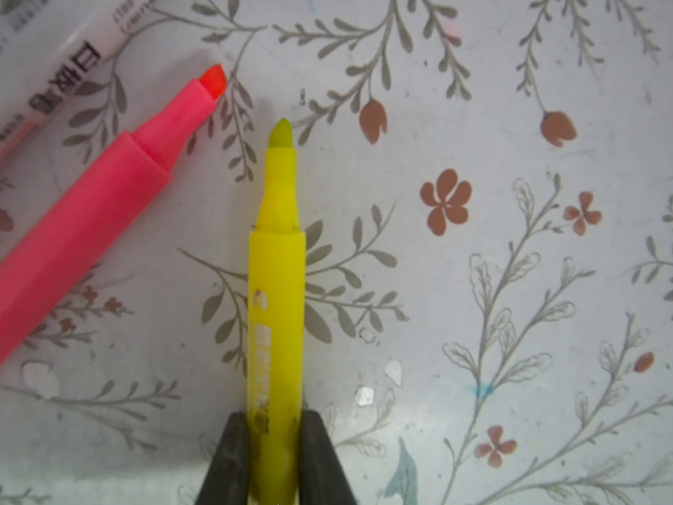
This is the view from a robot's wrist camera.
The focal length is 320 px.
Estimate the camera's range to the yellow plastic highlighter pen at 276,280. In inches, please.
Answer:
Looks like 3.0 inches.
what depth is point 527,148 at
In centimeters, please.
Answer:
Maybe 10.7 centimeters.
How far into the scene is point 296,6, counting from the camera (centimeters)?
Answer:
That's 8.3 centimeters.
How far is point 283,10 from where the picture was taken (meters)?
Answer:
About 0.082 meters from the camera.
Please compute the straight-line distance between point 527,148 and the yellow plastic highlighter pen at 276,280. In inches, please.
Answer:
It's about 3.3 inches.
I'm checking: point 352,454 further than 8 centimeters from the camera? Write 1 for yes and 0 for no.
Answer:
1
